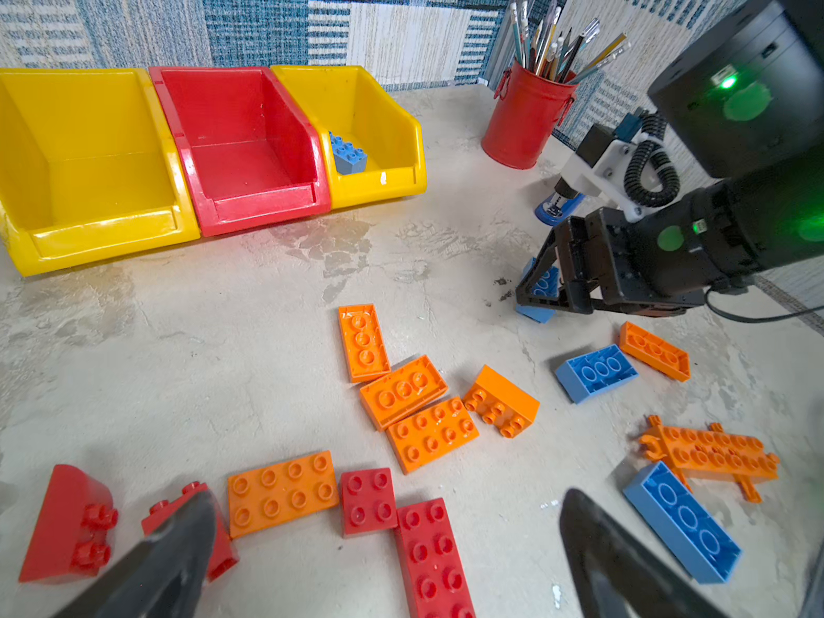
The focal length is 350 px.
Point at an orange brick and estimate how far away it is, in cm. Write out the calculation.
Location: (432, 433)
Endpoints: (395, 451), (468, 414)
Span in the image = sqrt((468 - 395)**2 + (451 - 414)**2) = 82 px
Actual span ~ 6.4 cm
Depth = focal length * actual span / span in the image = 350 * 6.4 / 82 = 27.3 cm
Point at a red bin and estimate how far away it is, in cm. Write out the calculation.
Location: (533, 106)
Endpoints: (495, 107), (552, 129)
Span in the image = sqrt((552 - 495)**2 + (129 - 107)**2) = 61 px
Actual span ~ 8.5 cm
Depth = focal length * actual span / span in the image = 350 * 8.5 / 61 = 48.8 cm
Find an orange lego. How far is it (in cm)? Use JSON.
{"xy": [275, 494], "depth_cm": 21.6}
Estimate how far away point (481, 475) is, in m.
0.257
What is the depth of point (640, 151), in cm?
25.8
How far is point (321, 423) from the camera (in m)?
0.257
